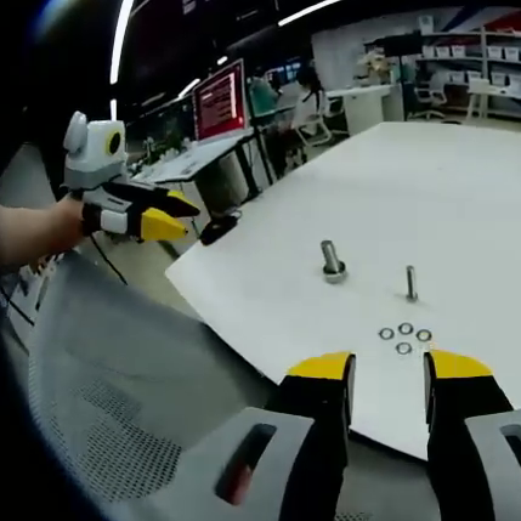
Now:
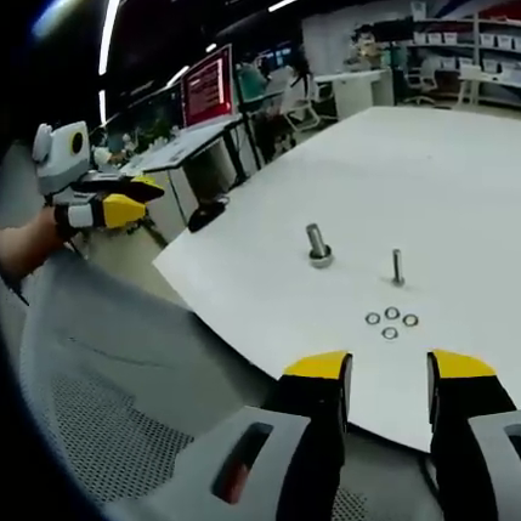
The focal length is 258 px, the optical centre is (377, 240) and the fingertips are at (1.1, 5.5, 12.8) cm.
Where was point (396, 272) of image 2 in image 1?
[410, 288]
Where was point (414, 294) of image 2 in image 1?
[428, 310]
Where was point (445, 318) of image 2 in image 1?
[457, 331]
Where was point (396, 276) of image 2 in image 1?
[410, 292]
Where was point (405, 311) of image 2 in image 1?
[418, 326]
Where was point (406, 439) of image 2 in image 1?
[414, 450]
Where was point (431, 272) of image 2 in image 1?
[444, 287]
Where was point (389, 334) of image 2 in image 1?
[402, 349]
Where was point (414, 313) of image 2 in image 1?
[428, 329]
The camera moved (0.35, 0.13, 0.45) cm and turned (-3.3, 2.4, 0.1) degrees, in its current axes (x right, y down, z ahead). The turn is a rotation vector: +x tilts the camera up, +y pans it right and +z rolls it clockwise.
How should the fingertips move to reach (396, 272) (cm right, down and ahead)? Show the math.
Match in image 1: (410, 288)
Lens distortion: small
With the camera's turn undone = (410, 288) rotated by (3.3, -2.4, -0.1) degrees = (399, 273)
Disparity in x = 399 - 396 = 3 px, too small to triangulate
Depth ~ 33.0 cm
Right of the camera = (x - centre x) * depth / focal length = (396 - 377) * 33.0 / 258 = 2.4 cm
Down from the camera = (y - centre y) * depth / focal length = (272 - 240) * 33.0 / 258 = 4.1 cm
Offset = (right, down, depth) - fingertips = (2.4, 4.1, 33.0) - (1.1, 5.5, 12.8) = (1.3, -1.4, 20.2) cm
Between the fingers? no
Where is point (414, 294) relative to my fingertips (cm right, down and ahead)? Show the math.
Match in image 1: (428, 310)
Lens distortion: small
With the camera's turn undone = (428, 310) rotated by (3.3, -2.4, -0.1) degrees = (416, 294)
Disparity in x = 416 - 414 = 2 px, too small to triangulate
Depth ~ 32.9 cm
Right of the camera ~ 4.8 cm
Down from the camera ~ 7.1 cm
Offset = (right, down, depth) - fingertips = (4.8, 7.1, 32.9) - (1.1, 5.5, 12.8) = (3.7, 1.6, 20.1) cm
Between the fingers? no
